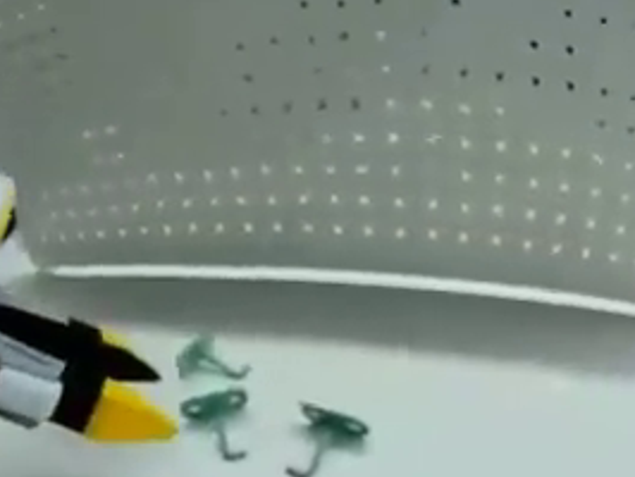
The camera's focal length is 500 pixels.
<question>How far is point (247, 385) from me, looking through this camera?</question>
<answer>around 33.4 centimetres</answer>
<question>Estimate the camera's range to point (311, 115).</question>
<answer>around 37.4 centimetres</answer>
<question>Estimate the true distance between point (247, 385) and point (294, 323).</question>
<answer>around 7.3 centimetres</answer>
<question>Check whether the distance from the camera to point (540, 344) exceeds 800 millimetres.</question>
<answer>no</answer>
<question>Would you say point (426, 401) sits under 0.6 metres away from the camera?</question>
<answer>yes</answer>
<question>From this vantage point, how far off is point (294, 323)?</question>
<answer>around 39.1 centimetres</answer>
